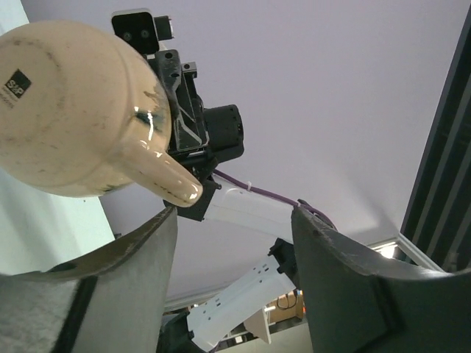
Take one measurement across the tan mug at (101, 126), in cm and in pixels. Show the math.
Real span ≈ 8.9 cm
Edges: (101, 31), (101, 194)
Apparent span = 194 - 31 = 163 px
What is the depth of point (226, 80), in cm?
61.1
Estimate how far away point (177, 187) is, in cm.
16.5
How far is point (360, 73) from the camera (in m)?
0.692
